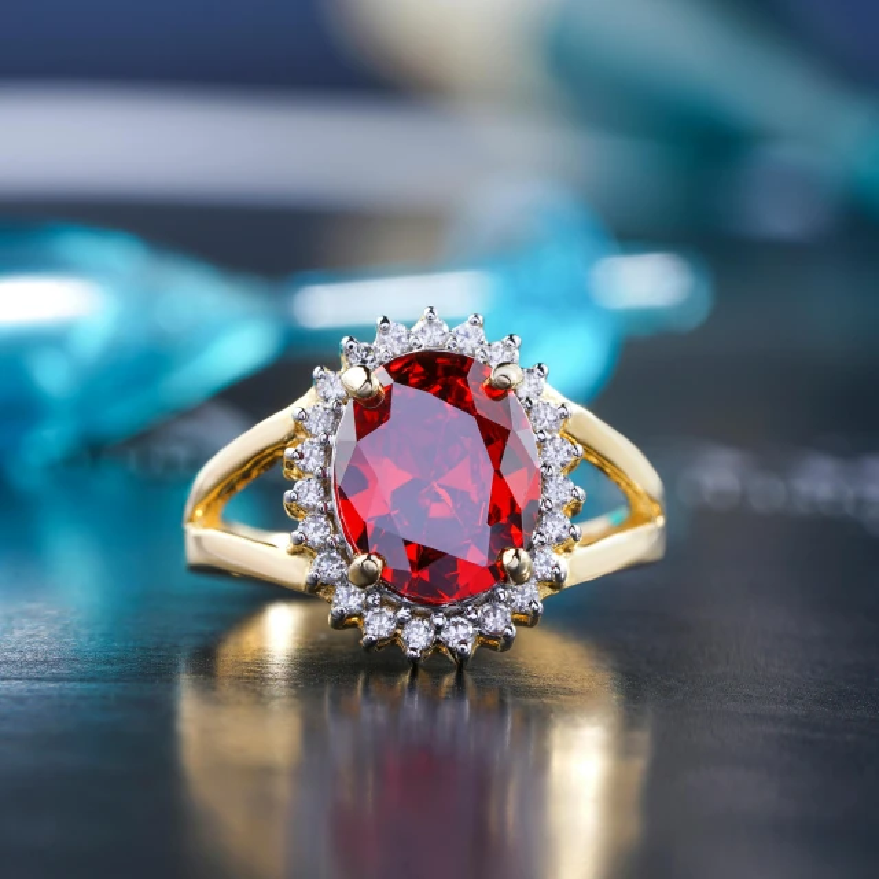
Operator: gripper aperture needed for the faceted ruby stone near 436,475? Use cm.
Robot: 0.8 cm
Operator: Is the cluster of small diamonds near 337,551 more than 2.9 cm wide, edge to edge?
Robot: no
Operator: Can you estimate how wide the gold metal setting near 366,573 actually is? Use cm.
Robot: 2.0 cm
